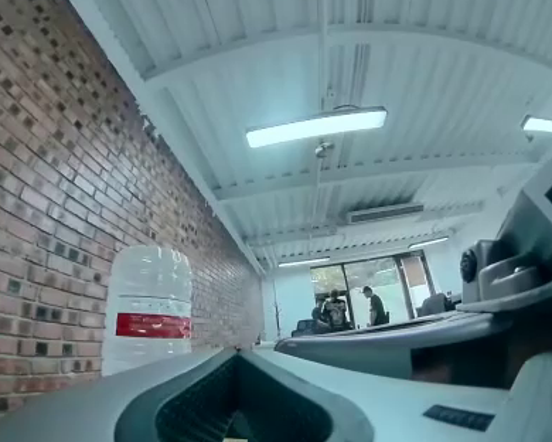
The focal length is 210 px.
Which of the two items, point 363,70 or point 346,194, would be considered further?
point 346,194

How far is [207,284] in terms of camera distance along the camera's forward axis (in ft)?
6.28

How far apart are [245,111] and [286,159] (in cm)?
83.9

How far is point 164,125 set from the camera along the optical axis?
1455mm

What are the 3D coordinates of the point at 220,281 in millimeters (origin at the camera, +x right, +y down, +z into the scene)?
(-633, 693, 2314)

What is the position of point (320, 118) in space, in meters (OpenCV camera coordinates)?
(0.362, -0.803, 1.606)

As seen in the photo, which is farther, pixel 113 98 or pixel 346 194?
pixel 346 194

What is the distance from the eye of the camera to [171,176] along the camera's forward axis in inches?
60.67

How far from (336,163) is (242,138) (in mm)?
1273

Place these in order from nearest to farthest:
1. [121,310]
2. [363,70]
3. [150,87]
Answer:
[121,310] → [150,87] → [363,70]

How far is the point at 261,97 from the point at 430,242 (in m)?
5.35

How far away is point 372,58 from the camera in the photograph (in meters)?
1.59

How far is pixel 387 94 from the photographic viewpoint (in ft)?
6.29

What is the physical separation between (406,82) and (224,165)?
2.17 meters

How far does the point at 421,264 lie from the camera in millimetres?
4975

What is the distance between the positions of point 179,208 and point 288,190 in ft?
5.12

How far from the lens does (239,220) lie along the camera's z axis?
11.960 feet

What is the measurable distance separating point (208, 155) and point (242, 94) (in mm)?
834

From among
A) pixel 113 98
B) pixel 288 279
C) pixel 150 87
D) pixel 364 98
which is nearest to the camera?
pixel 113 98

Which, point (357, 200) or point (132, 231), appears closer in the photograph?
point (132, 231)

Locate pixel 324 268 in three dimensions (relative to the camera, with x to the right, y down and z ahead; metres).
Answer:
(1.147, 1.088, 4.876)

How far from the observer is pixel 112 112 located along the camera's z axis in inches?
35.33

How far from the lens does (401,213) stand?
3.54 meters
